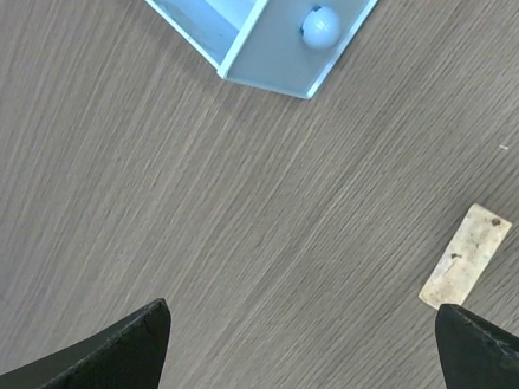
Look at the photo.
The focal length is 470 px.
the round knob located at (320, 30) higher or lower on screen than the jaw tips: higher
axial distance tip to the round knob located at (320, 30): 5.0 in
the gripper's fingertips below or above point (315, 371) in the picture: above
